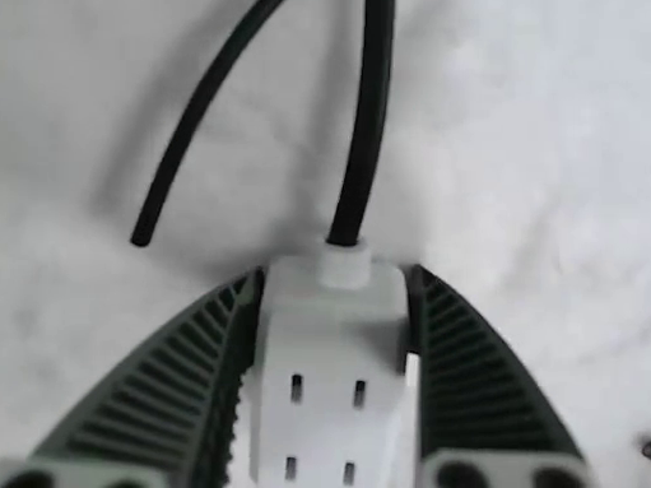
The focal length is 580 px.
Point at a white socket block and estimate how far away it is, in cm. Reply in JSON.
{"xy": [331, 342], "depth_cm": 10.6}
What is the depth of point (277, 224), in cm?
14.1
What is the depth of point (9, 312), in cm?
15.3
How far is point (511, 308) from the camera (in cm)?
14.7
